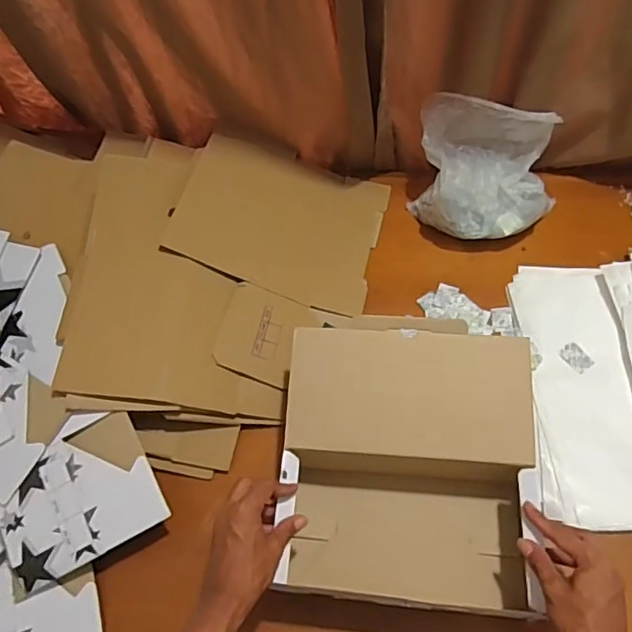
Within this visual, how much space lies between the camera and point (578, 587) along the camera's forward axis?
1.606 feet

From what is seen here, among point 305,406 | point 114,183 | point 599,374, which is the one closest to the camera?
point 305,406

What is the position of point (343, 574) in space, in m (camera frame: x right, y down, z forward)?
(0.033, 0.316, 0.673)

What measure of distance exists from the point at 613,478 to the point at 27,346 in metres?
0.773

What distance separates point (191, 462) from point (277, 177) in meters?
0.472

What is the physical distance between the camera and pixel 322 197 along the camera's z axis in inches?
36.24

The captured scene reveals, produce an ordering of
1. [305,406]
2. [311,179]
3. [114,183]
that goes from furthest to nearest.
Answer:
1. [311,179]
2. [114,183]
3. [305,406]

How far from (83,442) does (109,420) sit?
0.133 ft

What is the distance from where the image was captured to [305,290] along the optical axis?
0.824m

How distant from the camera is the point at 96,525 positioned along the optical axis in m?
0.654

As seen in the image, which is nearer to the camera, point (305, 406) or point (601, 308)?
point (305, 406)

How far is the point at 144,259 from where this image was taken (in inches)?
30.31

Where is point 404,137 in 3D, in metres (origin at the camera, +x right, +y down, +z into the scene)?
(0.150, -0.304, 0.923)

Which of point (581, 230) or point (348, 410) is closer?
point (348, 410)

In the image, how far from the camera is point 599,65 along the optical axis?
29.08 inches

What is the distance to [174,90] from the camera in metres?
0.835

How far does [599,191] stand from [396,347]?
0.506m

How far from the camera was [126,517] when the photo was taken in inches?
25.89

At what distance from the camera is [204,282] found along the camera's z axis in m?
0.777

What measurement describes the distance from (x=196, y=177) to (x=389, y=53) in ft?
1.119

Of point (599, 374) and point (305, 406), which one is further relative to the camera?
point (599, 374)

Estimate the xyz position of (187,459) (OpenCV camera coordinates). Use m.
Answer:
(-0.171, 0.192, 0.733)

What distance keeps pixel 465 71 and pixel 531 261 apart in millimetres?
297
